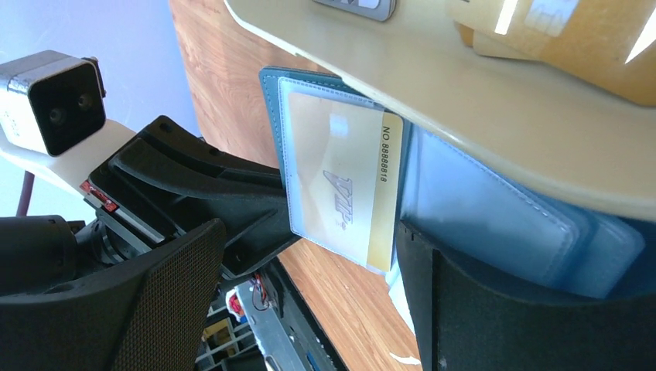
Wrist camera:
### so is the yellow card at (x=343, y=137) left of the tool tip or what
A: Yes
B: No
B

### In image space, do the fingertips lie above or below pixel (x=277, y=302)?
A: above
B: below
A

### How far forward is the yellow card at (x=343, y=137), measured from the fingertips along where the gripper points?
2.2 cm

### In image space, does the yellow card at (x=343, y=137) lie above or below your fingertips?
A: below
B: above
B

